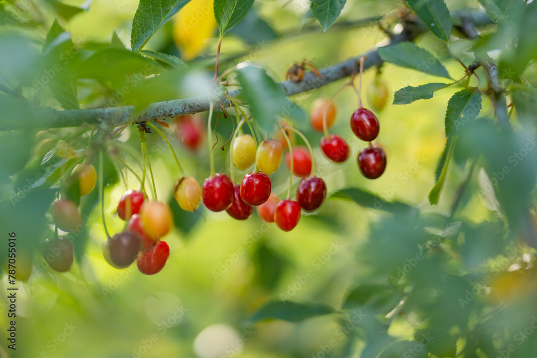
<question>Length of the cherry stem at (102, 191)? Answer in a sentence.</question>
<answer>A ruler laid along the cherry stem at (102, 191) would read about 3.7 cm.</answer>
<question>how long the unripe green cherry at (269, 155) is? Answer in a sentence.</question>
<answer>Tip to tip, the unripe green cherry at (269, 155) measures about 1.7 cm.</answer>
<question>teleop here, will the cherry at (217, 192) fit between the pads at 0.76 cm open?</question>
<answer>no</answer>
